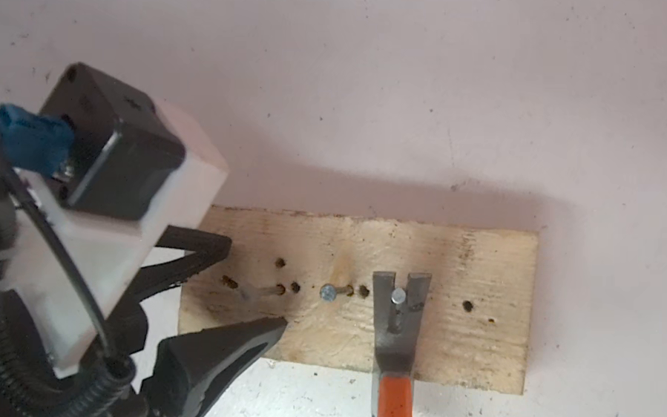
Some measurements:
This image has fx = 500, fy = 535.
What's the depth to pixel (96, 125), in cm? Approximately 15.6 centimetres.
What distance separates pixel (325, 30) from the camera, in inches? Its depth is about 13.3 inches.
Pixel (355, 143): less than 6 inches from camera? no
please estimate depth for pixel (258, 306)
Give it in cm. It's about 28.7 centimetres away.
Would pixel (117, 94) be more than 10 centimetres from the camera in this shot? yes
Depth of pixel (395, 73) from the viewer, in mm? Close to 319 millimetres.
